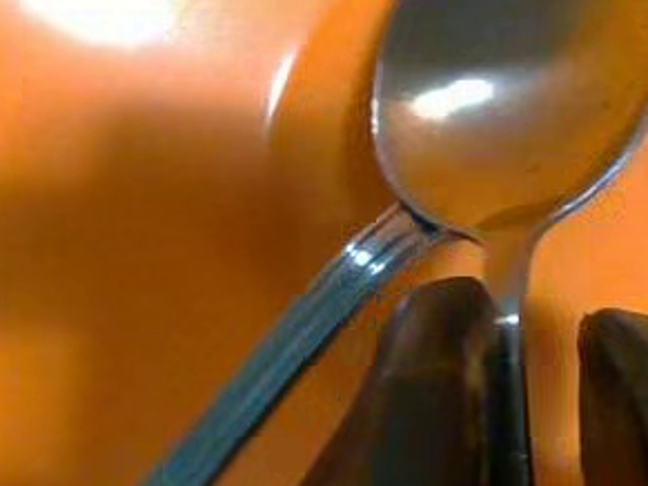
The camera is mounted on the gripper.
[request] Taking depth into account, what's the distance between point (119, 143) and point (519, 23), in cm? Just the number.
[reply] 6.9
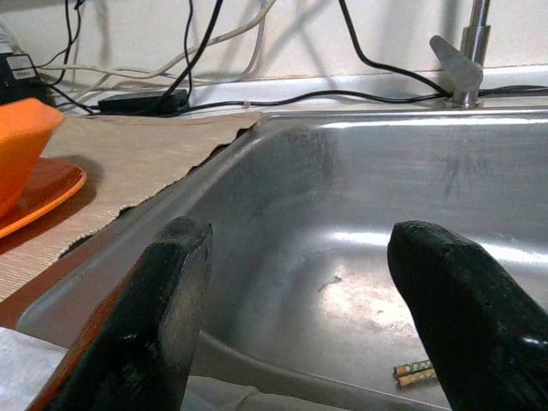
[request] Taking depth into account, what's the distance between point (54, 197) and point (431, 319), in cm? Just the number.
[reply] 24.1
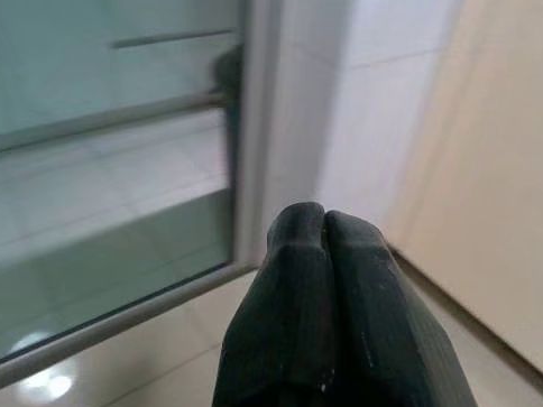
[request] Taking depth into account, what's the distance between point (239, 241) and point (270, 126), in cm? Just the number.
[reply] 33.6
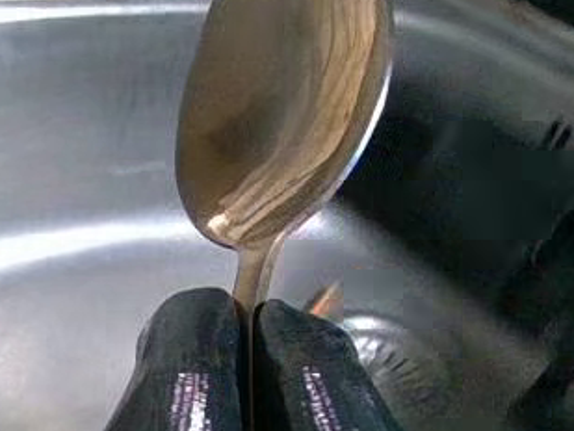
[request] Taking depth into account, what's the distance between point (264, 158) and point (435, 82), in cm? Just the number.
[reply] 47.4
